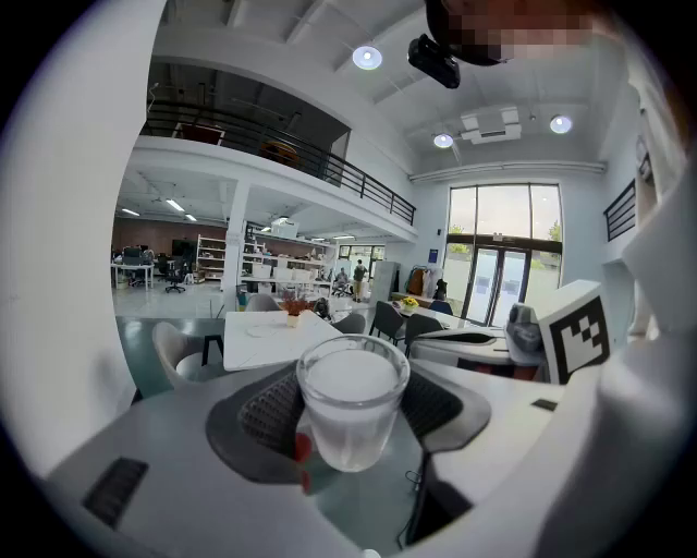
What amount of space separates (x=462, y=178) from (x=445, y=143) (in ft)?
3.964

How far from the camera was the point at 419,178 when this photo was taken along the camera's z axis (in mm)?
4537

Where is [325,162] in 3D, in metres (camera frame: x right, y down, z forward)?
(-0.508, -2.595, 3.233)

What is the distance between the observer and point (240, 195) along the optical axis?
7.258 ft

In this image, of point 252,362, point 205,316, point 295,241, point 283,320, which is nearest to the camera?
point 252,362

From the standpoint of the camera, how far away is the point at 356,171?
3.586m

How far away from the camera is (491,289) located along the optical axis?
3.443 m

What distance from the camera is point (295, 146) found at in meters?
2.715

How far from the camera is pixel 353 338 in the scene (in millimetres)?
106

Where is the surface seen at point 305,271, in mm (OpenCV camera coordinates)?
(-861, -121, 3281)

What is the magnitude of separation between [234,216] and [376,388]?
3.011 m

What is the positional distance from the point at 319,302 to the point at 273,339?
8.533ft

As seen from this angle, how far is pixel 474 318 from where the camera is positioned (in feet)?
12.183

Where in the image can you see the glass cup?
(351, 393)

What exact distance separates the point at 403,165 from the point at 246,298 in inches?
217.13

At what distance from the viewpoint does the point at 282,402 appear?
75 mm

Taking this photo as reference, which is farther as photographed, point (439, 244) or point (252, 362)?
point (439, 244)

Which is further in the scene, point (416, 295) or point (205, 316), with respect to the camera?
point (416, 295)
